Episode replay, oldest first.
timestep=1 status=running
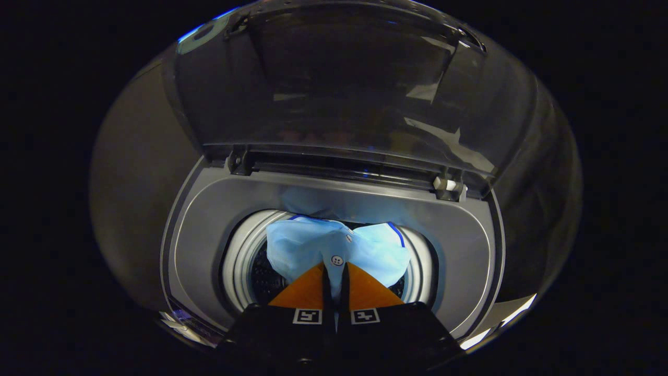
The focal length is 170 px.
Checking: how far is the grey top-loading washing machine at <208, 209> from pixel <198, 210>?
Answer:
1.4 centimeters.
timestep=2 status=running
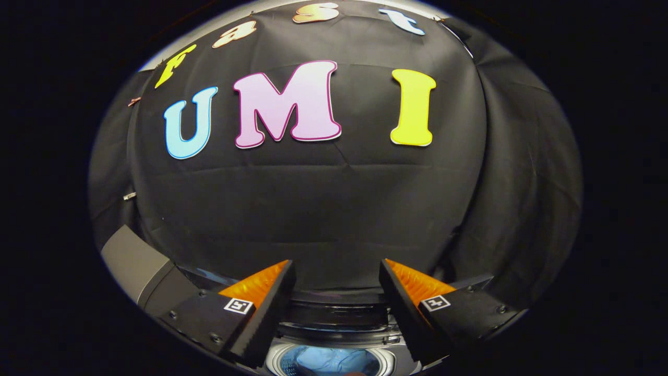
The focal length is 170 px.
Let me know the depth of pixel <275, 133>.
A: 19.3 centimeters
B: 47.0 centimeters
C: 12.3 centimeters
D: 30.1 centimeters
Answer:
B: 47.0 centimeters
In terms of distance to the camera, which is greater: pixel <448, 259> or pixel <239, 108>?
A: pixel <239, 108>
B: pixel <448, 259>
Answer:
B: pixel <448, 259>
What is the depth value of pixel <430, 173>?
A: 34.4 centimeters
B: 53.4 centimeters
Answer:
B: 53.4 centimeters
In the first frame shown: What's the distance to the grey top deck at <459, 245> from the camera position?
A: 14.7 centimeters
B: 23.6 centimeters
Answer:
A: 14.7 centimeters
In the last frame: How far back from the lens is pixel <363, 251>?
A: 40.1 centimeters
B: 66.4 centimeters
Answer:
B: 66.4 centimeters
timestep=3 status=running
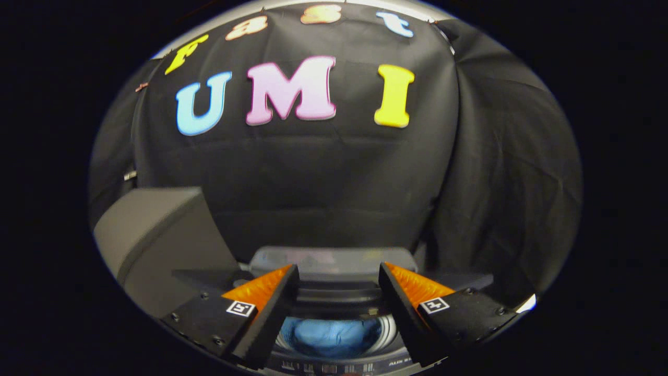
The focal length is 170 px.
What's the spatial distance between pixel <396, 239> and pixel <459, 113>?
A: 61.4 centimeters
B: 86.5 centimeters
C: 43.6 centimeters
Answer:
B: 86.5 centimeters
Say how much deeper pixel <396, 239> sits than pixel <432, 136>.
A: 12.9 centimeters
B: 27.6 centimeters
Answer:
B: 27.6 centimeters
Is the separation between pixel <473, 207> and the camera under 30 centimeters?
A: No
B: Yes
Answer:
A: No
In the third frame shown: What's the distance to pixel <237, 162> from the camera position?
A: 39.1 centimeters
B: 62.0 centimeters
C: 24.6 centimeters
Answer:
B: 62.0 centimeters
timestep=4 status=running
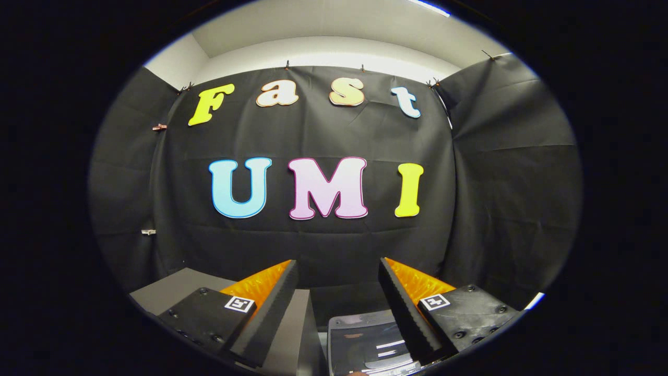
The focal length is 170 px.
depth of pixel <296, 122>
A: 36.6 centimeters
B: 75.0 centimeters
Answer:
B: 75.0 centimeters
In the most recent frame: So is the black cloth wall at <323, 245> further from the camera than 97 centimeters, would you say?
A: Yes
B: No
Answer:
B: No
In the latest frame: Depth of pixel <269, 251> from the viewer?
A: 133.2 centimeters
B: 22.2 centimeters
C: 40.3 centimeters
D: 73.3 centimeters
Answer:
D: 73.3 centimeters
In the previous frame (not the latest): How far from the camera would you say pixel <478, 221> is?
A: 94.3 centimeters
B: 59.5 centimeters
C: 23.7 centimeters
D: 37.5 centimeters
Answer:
B: 59.5 centimeters
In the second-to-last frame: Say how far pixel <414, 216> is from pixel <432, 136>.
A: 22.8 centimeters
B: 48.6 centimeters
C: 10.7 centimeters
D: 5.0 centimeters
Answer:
B: 48.6 centimeters
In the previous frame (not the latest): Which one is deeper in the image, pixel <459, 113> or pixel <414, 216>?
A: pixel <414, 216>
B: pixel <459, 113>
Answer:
A: pixel <414, 216>
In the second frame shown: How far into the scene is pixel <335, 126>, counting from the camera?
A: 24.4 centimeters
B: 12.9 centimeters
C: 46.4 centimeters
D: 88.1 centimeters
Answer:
C: 46.4 centimeters
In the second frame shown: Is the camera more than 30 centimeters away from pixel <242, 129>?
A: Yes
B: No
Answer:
A: Yes
